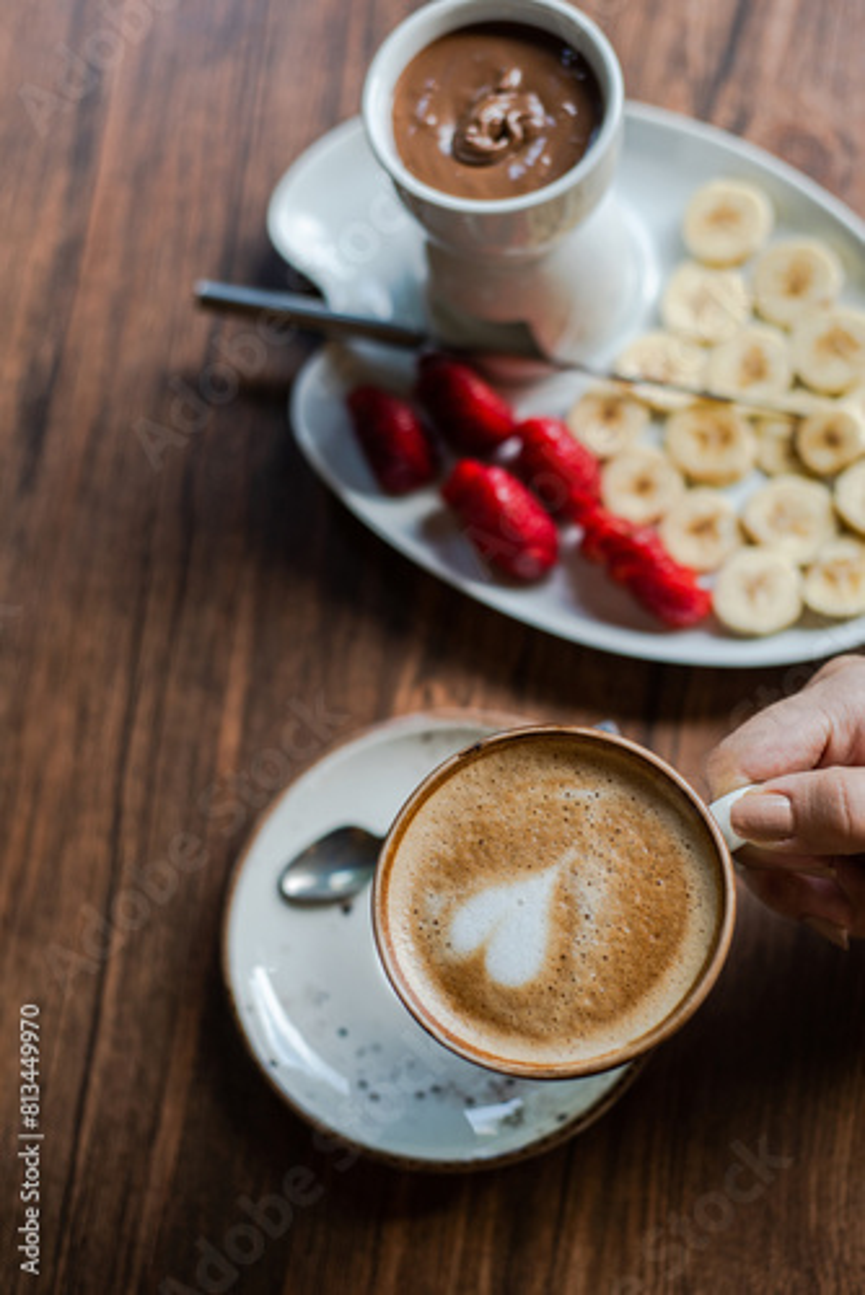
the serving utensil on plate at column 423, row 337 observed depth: 625 millimetres.
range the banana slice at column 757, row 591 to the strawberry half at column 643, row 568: 36 millimetres.
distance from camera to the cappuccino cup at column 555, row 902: 523 millimetres.
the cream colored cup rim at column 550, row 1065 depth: 509 millimetres.
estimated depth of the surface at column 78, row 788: 634 millimetres.
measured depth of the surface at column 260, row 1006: 585 millimetres.
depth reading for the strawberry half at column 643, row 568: 604 millimetres.
